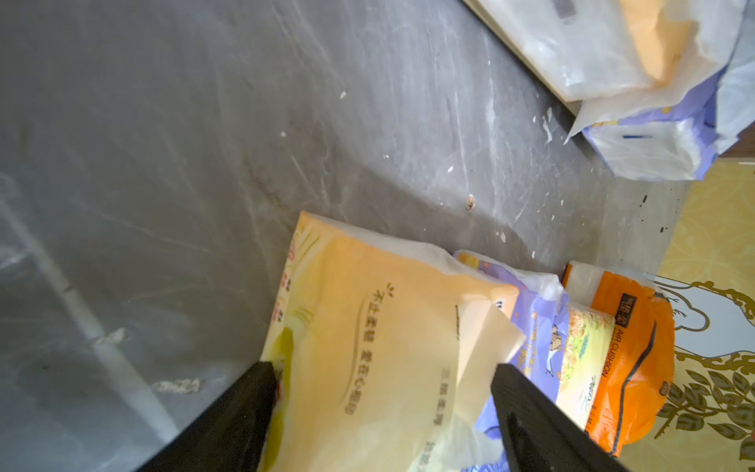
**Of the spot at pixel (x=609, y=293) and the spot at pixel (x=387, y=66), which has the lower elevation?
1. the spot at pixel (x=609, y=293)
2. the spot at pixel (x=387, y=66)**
2.

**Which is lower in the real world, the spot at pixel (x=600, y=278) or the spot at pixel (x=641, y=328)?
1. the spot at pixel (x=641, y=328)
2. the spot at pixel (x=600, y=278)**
2.

